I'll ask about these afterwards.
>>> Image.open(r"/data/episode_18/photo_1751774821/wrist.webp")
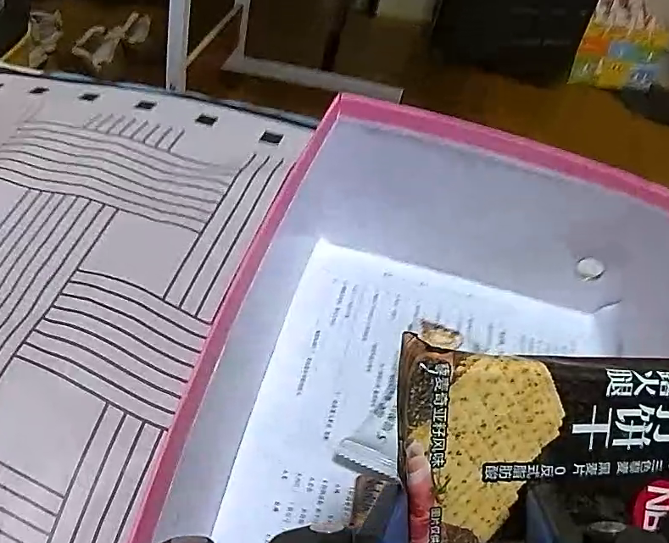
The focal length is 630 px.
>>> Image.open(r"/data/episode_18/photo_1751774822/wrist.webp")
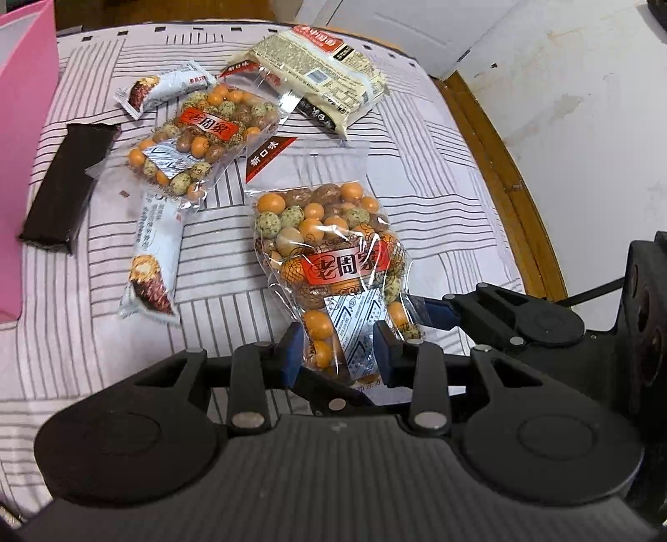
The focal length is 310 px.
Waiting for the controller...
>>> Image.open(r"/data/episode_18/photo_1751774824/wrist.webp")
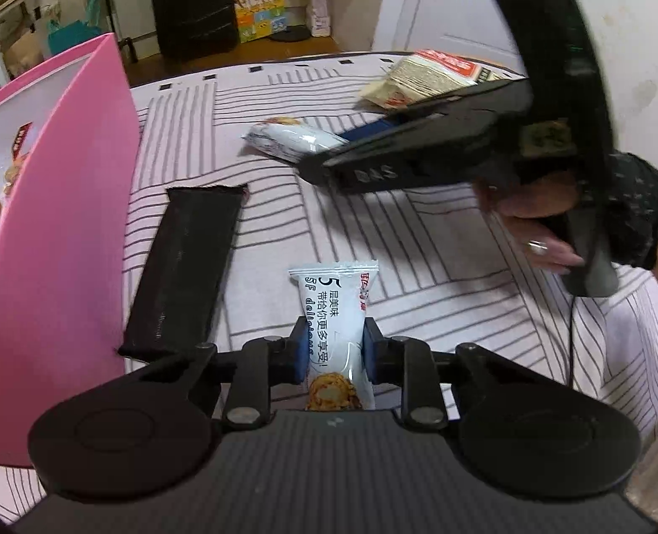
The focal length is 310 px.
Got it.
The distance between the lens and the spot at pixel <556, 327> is 18.1 cm.
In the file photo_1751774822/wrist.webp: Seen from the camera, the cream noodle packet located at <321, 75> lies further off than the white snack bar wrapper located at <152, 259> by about 11.8 cm.
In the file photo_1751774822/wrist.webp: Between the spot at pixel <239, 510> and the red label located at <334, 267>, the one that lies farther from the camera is the red label located at <334, 267>.
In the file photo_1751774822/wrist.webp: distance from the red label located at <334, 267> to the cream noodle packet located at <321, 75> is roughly 24.2 cm
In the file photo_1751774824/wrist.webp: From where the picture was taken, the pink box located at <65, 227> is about 11.1 cm away.
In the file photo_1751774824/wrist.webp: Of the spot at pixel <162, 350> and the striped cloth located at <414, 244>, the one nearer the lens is the spot at pixel <162, 350>.
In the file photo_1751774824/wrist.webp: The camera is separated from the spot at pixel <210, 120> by 25.0 cm.
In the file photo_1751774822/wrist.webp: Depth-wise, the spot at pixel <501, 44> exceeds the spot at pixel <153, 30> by 89.8 cm.
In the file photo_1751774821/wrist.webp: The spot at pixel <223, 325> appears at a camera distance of 23.0 cm.
